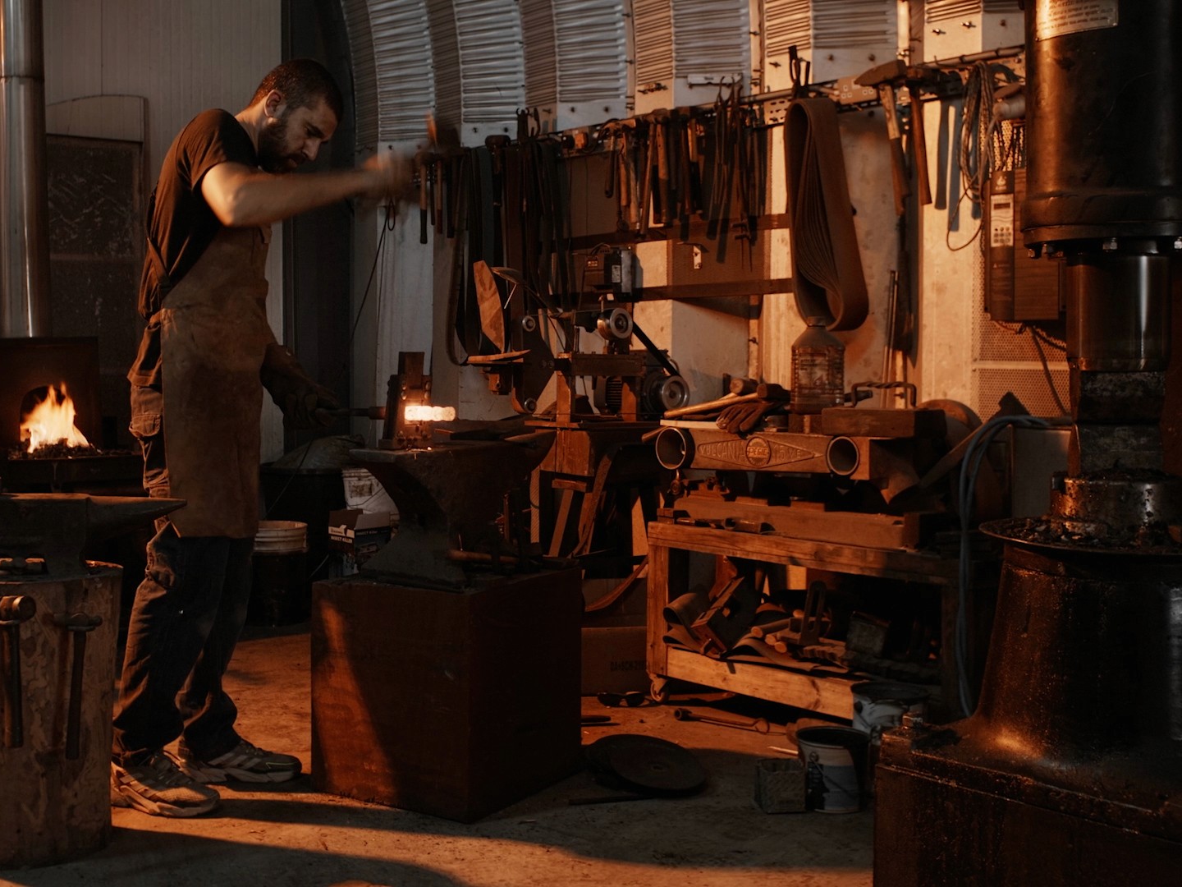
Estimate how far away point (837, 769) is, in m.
3.404
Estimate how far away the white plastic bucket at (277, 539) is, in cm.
605.5
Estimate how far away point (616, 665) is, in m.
4.598
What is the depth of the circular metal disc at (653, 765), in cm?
360.2
